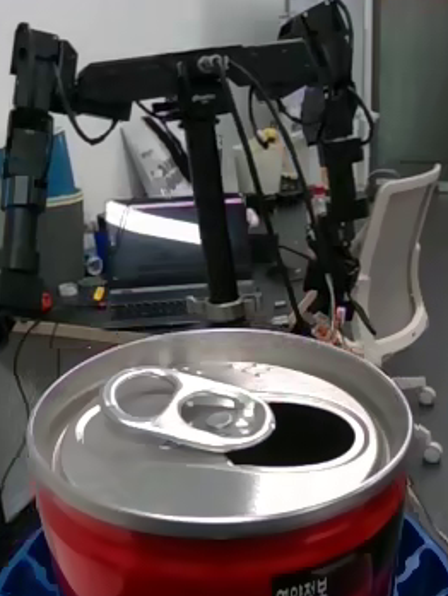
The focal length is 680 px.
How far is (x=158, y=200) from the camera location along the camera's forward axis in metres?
1.678

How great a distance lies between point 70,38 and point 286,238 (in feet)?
2.845

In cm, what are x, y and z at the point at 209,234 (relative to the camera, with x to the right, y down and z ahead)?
(-1.5, -6.3, 67.3)

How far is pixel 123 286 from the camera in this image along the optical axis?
1659mm

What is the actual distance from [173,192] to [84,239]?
0.574 metres

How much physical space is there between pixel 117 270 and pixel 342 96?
105.9cm

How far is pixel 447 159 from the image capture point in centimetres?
648.0

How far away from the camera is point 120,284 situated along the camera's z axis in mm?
1660

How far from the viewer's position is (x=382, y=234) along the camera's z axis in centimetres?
196.7

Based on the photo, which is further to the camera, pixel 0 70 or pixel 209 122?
pixel 0 70

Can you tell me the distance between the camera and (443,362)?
2891 mm

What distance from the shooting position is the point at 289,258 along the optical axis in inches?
73.22

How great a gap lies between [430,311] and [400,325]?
1.326 metres

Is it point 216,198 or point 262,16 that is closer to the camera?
point 216,198

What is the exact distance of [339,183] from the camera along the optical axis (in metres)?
0.729

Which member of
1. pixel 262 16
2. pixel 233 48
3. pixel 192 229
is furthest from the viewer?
pixel 262 16

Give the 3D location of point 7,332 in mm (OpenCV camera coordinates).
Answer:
(-203, 32, 628)

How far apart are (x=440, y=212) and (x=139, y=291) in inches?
177.63

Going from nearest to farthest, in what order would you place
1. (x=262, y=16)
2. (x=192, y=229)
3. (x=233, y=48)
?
1. (x=233, y=48)
2. (x=192, y=229)
3. (x=262, y=16)

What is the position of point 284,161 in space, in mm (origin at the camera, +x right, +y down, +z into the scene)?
(240, -543, 2675)

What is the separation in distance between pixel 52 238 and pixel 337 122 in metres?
1.129

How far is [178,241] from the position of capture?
65.25 inches

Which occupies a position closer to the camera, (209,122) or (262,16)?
(209,122)
